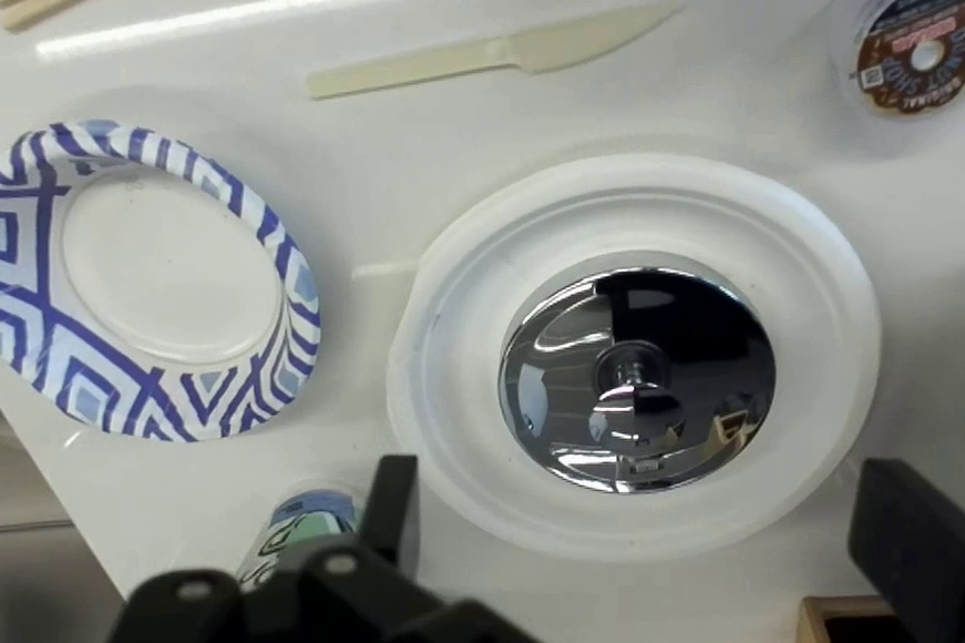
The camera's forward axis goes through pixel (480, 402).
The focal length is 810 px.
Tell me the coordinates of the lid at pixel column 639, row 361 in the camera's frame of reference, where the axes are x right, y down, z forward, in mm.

[74, -19, 378]

